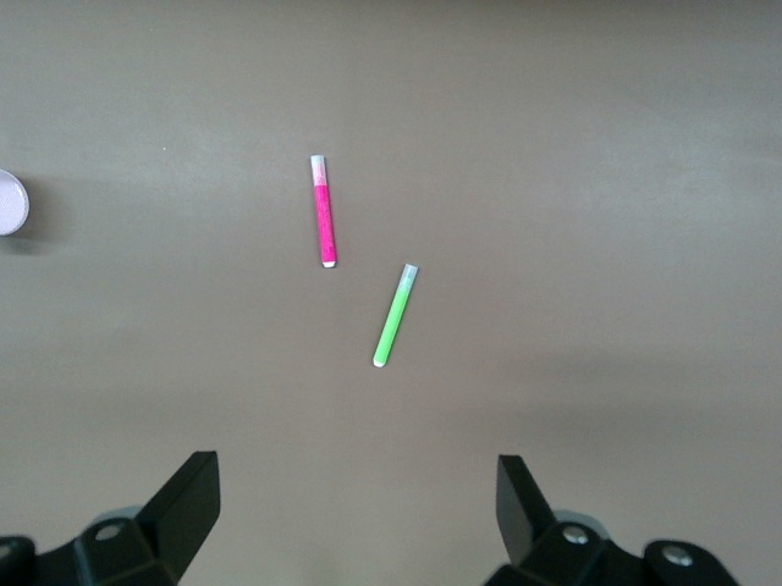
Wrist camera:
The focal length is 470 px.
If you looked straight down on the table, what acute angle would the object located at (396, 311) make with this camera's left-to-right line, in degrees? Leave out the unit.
71
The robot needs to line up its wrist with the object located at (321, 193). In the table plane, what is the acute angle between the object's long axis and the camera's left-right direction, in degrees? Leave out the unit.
84
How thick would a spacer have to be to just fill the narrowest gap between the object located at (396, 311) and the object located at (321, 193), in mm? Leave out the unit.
80
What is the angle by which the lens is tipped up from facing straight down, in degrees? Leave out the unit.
7
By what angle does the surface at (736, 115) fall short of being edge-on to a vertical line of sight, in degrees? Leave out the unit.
90
